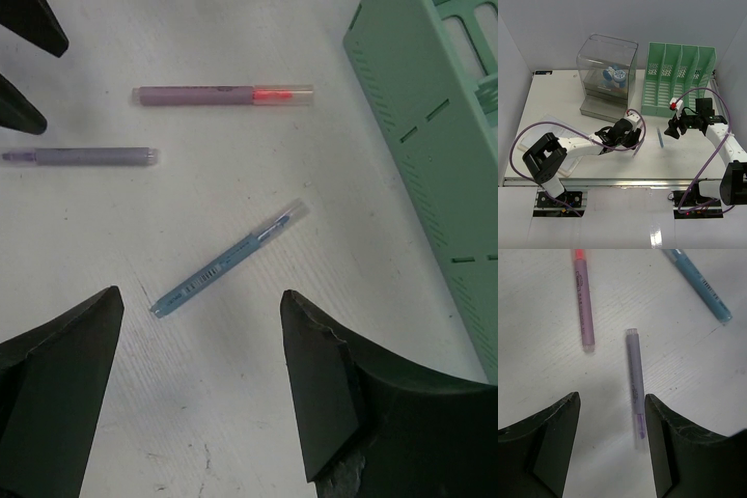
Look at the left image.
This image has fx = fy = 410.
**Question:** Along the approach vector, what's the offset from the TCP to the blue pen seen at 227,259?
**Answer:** The remaining forward travel before the fingers are even with the blue pen seen at 227,259 is 8.1 centimetres.

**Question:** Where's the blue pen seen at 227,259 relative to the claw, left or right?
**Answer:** For alignment with the blue pen seen at 227,259, the direction of travel is right.

